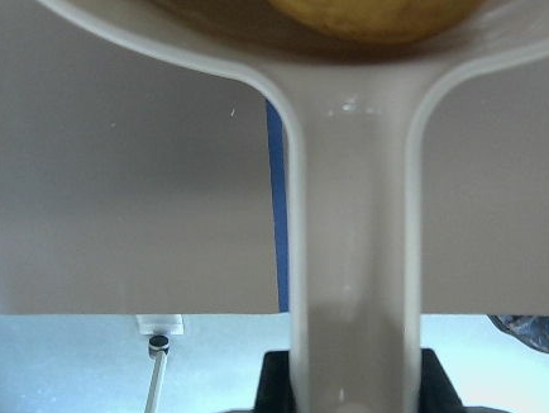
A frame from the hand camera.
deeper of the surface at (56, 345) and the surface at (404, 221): the surface at (56, 345)
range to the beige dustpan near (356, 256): 14 cm
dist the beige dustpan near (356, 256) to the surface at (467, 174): 27 cm
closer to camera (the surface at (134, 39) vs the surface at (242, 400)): the surface at (134, 39)
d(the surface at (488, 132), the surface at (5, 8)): 31 cm
